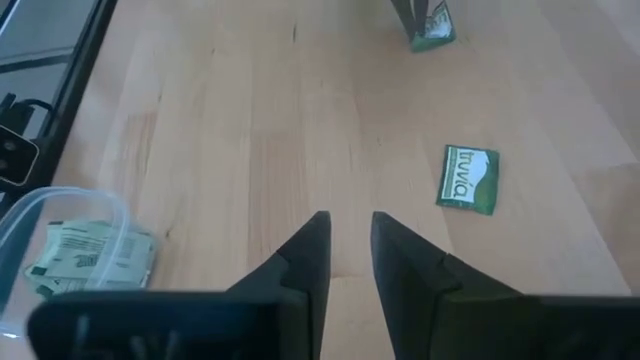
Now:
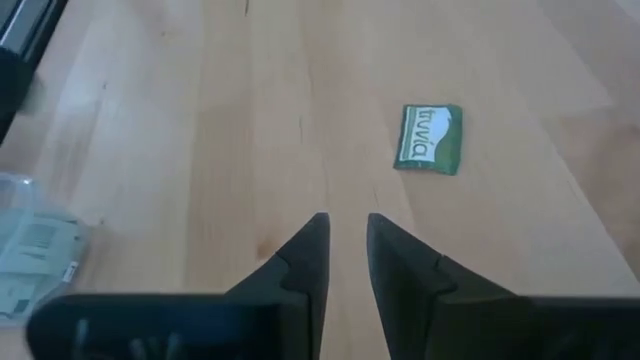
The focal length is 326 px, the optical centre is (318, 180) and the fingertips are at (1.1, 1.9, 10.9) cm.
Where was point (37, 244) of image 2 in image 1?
[125, 256]
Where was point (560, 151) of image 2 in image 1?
[585, 201]
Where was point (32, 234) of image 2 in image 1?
[123, 247]
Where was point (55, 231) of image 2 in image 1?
[134, 243]
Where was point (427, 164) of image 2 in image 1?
[467, 204]
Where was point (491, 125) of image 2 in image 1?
[524, 171]
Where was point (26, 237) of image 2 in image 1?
[120, 250]
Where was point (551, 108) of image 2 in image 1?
[579, 161]
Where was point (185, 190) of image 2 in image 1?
[244, 207]
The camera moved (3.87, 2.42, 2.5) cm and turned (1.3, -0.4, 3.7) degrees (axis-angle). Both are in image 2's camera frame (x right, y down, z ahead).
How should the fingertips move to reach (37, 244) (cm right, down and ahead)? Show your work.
In image 1: (125, 256)
Lens distortion: small
Without the rotation = (125, 256) rotated by (-1.3, 0.4, -3.7) degrees = (132, 276)
Disparity in x = 132 - 37 = 95 px
Pixels from centre = 132 - 318 = -186 px
Depth = (focal length * move right - pixels from centre * move ahead) / disparity = (326 * 3.87 - (-186) * 2.5) / 95 = (1261.62 - (-465)) / 95 = 1726.62 / 95 = 18.2 cm
Right of the camera ~ -15.9 cm
Down from the camera ~ 3.6 cm
Offset = (right, down, depth) - fingertips = (-15.9, 3.6, 18.2) - (1.1, 1.9, 10.9) = (-17.0, 1.7, 7.3) cm
Between the fingers? no
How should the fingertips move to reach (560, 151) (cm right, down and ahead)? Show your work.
In image 1: (585, 201)
Lens distortion: small
Without the rotation = (585, 201) rotated by (-1.3, 0.4, -3.7) degrees = (590, 191)
Disparity in y = 191 - 151 = 40 px
Pixels from centre = 191 - 180 = 11 px
Depth = (focal length * move down - pixels from centre * move ahead) / disparity = (326 * 2.42 - 11 * 2.5) / 40 = (788.92 - 27.5) / 40 = 761.42 / 40 = 19.0 cm
Right of the camera ~ 14.3 cm
Down from the camera ~ -1.7 cm
Offset = (right, down, depth) - fingertips = (14.3, -1.7, 19.0) - (1.1, 1.9, 10.9) = (13.2, -3.6, 8.1) cm
Between the fingers? no
